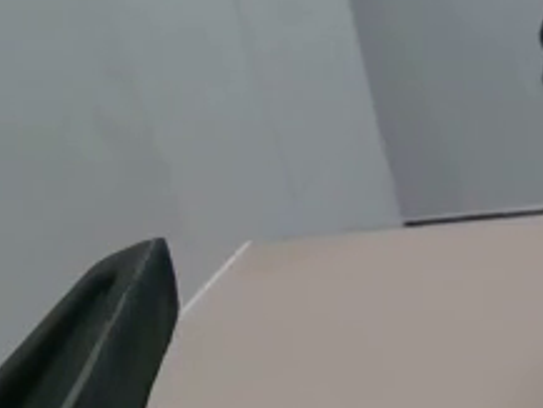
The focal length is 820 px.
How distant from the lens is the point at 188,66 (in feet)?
3.426

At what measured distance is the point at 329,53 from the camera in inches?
57.97

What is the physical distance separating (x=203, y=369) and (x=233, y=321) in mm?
92

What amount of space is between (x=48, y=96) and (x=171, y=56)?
231 millimetres

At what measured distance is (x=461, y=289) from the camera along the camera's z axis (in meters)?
0.800

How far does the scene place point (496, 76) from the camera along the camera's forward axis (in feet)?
6.324

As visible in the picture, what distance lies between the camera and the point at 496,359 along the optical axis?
25.96 inches

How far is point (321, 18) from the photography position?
145.2 cm

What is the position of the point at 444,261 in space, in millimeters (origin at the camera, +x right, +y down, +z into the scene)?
(188, 63, 868)

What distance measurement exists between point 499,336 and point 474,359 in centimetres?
4.0

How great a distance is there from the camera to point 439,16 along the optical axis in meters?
1.913

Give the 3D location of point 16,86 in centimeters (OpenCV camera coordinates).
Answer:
(-21.7, -9.9, 77.6)

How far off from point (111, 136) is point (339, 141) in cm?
64.6

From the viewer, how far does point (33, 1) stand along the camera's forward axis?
81.2 centimetres

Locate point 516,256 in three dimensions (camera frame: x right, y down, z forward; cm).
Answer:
(25.8, 5.5, 82.9)

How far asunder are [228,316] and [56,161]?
0.235 m

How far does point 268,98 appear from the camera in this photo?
1.234 m
